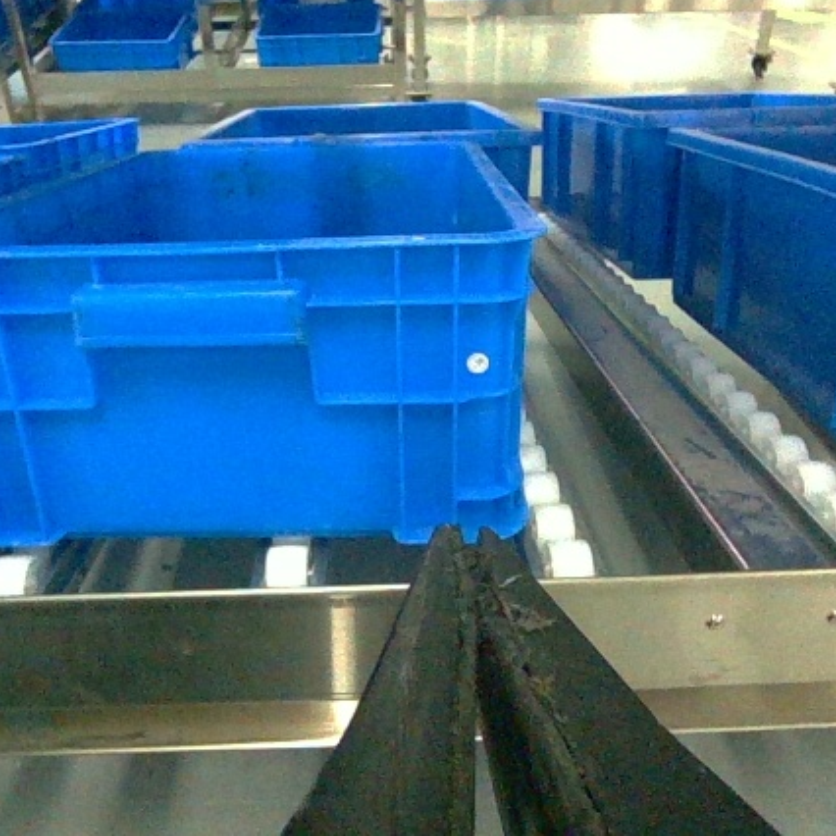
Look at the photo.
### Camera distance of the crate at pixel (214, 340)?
34.7 cm

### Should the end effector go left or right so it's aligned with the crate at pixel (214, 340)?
left

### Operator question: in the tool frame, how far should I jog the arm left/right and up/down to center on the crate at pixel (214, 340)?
8.5 cm left and 8.8 cm down

